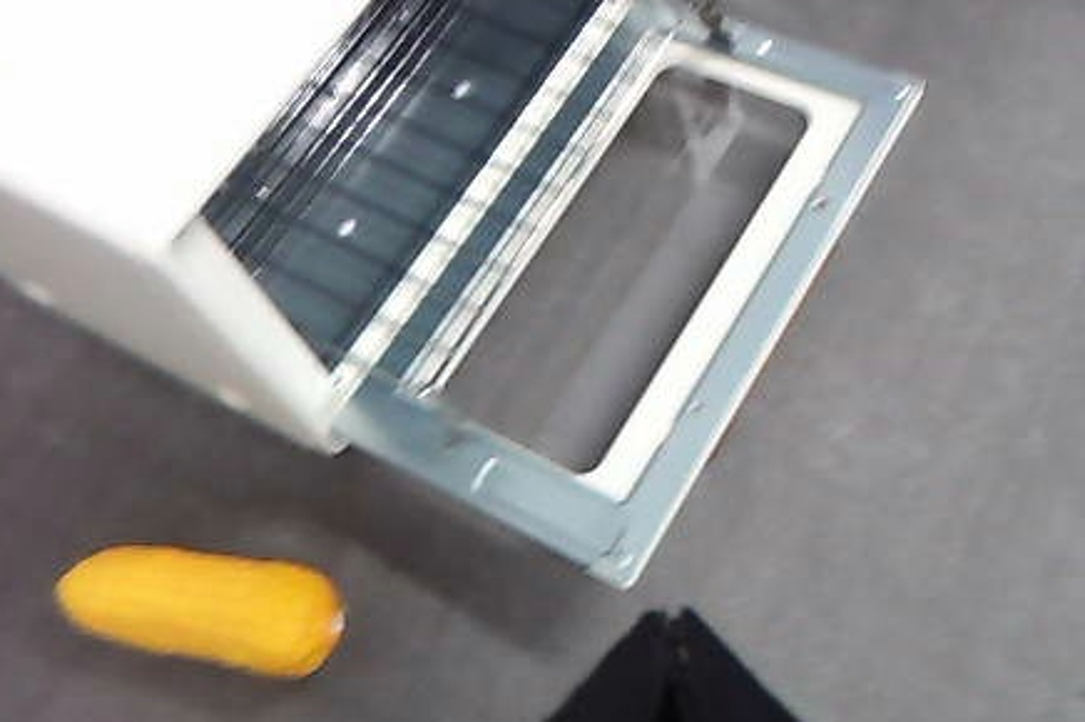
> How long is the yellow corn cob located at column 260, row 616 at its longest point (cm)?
Probably 13.1 cm.
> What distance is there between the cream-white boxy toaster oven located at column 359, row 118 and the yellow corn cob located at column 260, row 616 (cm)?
27.6 cm or so.
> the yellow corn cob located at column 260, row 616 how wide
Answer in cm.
About 4.5 cm.
